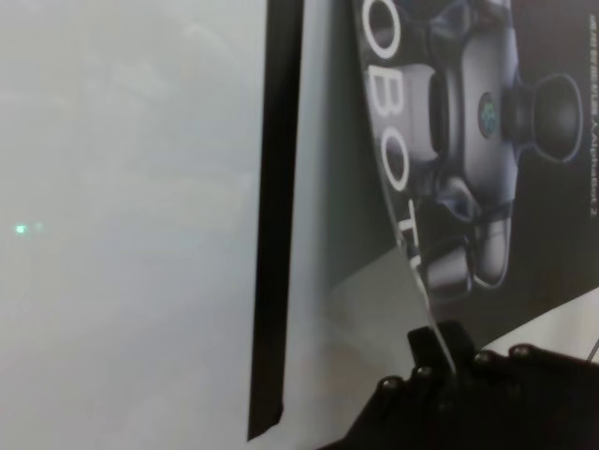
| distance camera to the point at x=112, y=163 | 0.112 meters. |
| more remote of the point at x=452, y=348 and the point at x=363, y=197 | The point at x=363, y=197. |
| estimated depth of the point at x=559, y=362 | 0.145 meters. |
